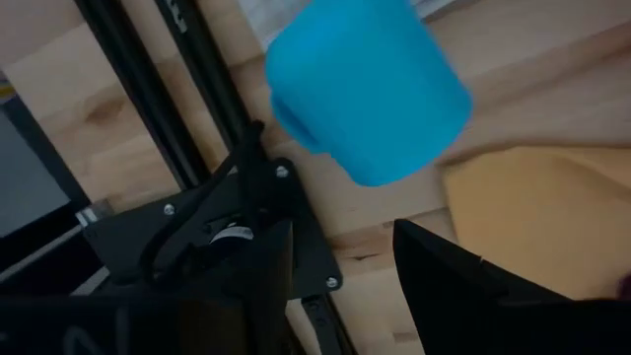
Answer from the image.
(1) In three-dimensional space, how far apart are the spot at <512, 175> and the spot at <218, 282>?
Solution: 244 mm
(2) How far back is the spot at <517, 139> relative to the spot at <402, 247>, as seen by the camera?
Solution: 141 mm
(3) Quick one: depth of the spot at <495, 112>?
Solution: 231 mm
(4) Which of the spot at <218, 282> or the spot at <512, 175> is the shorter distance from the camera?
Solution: the spot at <218, 282>
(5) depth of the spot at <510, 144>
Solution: 239 mm
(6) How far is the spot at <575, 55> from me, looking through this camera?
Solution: 208 mm
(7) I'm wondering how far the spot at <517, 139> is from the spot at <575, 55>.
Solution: 63 mm
